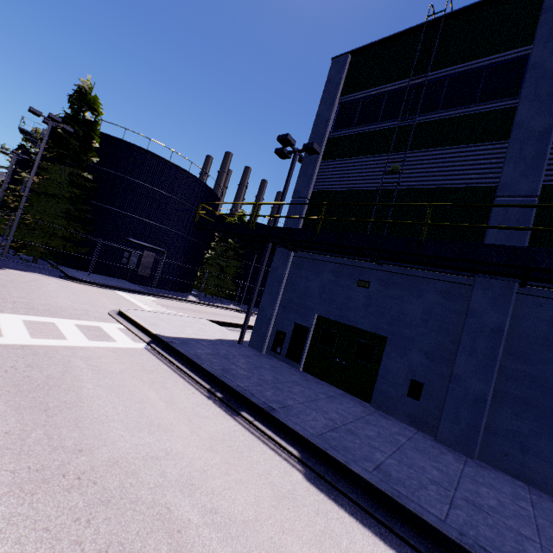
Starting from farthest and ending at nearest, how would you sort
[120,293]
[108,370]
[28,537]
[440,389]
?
[120,293] → [440,389] → [108,370] → [28,537]

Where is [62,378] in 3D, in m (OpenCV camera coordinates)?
(-4.62, 2.19, 5.97)

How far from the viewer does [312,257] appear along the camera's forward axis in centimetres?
1224

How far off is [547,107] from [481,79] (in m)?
2.60

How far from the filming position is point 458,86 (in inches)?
399

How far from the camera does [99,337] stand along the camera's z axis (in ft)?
30.1

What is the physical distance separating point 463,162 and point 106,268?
2670 centimetres

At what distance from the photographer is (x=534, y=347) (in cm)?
726

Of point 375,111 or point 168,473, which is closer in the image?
point 168,473

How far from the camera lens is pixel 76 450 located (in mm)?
4074

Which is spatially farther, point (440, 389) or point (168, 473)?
point (440, 389)

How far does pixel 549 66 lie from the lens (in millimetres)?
8273

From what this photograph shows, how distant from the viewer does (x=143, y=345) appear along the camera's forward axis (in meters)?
9.66

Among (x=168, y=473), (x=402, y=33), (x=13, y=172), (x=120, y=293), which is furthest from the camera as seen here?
(x=13, y=172)

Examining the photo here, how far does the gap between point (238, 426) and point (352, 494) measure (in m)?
2.57

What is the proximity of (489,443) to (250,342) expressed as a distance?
907cm

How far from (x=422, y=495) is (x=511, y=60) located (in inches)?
511

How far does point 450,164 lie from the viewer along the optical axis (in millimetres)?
9570

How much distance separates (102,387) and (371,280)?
885 centimetres

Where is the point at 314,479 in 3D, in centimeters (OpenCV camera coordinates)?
(68, 369, 501)

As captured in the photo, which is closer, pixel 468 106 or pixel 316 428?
pixel 316 428

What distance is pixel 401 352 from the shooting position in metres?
9.18

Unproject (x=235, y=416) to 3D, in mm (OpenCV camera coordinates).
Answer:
(-963, 3295, 6488)
